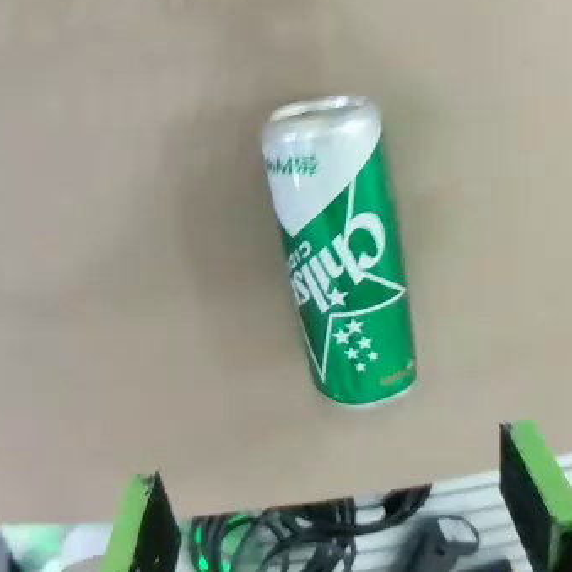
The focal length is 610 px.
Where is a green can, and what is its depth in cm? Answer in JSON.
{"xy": [336, 257], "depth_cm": 24.2}
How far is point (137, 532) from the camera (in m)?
0.121
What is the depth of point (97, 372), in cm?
29.0
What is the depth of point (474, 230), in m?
0.291
